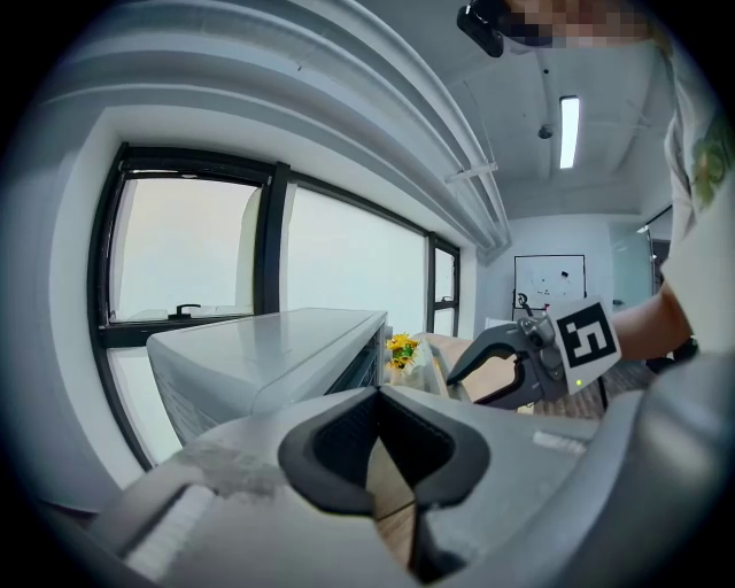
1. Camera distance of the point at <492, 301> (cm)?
269.3
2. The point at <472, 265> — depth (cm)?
231.2
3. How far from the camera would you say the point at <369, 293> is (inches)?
53.9
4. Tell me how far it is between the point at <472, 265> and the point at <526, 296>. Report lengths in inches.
40.0
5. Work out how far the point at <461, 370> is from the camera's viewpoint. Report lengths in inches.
7.6
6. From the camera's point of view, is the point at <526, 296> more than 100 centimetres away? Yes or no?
yes
